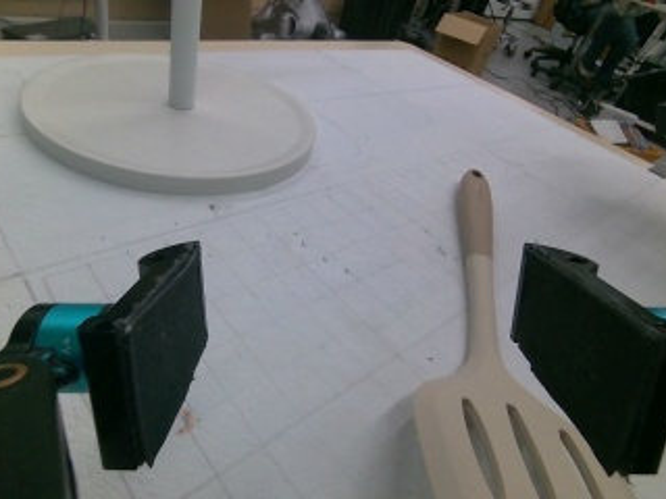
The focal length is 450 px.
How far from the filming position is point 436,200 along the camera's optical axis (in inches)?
13.49

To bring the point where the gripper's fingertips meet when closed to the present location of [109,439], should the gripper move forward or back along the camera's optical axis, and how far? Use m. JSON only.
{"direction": "back", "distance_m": 0.045}

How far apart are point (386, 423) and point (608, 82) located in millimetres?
4042

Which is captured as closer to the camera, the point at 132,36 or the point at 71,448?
the point at 71,448

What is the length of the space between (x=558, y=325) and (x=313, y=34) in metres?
2.620

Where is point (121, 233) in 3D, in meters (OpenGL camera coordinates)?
(-0.111, 0.008, -0.232)

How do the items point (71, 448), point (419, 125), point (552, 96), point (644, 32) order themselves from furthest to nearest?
point (644, 32) → point (552, 96) → point (419, 125) → point (71, 448)

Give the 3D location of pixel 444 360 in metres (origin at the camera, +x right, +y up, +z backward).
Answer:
(0.054, -0.054, -0.222)

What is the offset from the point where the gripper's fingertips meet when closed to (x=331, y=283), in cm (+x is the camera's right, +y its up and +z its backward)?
(-0.6, -1.1, -13.0)

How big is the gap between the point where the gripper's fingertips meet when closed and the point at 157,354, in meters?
0.054

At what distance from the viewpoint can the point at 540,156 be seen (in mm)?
468

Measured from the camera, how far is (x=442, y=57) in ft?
9.316

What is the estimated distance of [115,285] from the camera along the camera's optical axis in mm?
206

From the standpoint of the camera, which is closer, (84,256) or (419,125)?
(84,256)

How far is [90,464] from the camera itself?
0.144 meters

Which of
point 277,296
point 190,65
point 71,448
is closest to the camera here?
point 71,448

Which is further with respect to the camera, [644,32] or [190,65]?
[644,32]

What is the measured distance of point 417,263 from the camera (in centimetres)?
27.7

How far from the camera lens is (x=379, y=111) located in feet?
1.501

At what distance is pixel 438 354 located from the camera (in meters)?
0.224

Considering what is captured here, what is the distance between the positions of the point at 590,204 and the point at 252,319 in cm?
33.8

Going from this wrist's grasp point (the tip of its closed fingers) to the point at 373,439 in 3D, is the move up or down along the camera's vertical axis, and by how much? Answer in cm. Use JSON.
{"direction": "down", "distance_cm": 6.8}

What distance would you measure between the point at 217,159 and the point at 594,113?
3.386m

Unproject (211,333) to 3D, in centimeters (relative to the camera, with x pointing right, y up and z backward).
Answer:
(-5.4, -3.8, -19.9)

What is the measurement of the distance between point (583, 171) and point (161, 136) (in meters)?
0.407

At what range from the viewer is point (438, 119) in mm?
481

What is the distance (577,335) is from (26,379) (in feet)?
0.294
